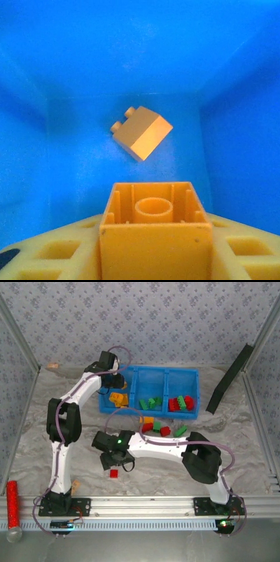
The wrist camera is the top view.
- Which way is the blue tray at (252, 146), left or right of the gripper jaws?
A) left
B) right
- B) right
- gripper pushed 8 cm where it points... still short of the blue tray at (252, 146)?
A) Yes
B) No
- B) No
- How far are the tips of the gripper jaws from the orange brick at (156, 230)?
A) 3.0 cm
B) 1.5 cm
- A) 3.0 cm
